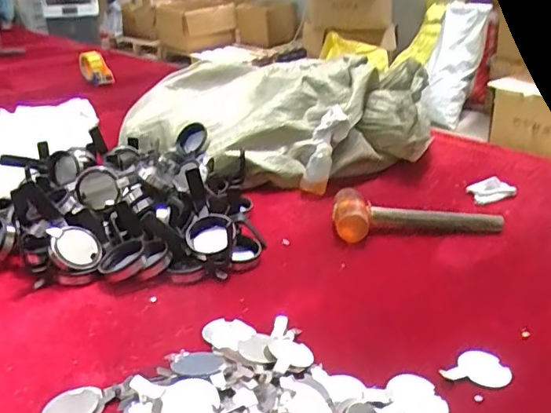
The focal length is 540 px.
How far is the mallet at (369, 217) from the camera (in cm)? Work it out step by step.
Edge pixels: (333, 200), (502, 231)
Actual size ≈ 28.3 cm
Size in pixels = sqrt((502 - 333)^2 + (231 - 200)^2) = 172 px
Depth = focal length * actual size / size in pixels = 540 * 28.3 / 172 = 88.8 cm
